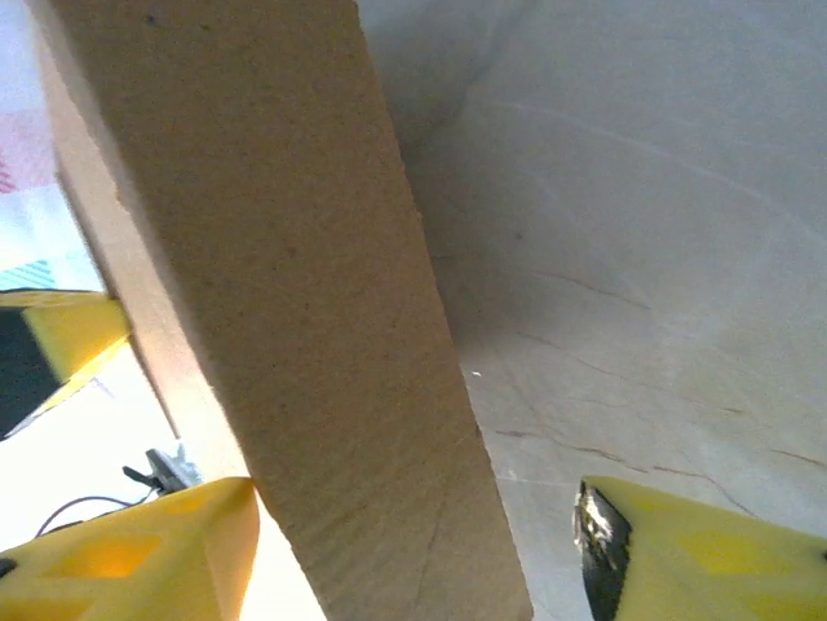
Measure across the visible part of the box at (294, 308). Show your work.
Physical size ≈ 4.0 cm
Edges: (187, 341), (430, 268)
Size in pixels = √((430 - 187)² + (341 - 268)²) = 254 px
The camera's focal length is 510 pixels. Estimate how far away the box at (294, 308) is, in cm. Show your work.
Depth = focal length × physical size / size in pixels = 510 × 4.0 / 254 = 8.0 cm
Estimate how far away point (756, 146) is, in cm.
7.3
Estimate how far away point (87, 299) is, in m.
0.233
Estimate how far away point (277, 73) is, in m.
0.070
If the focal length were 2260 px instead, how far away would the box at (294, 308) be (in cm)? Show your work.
Depth = focal length × physical size / size in pixels = 2260 × 4.0 / 254 = 35.6 cm
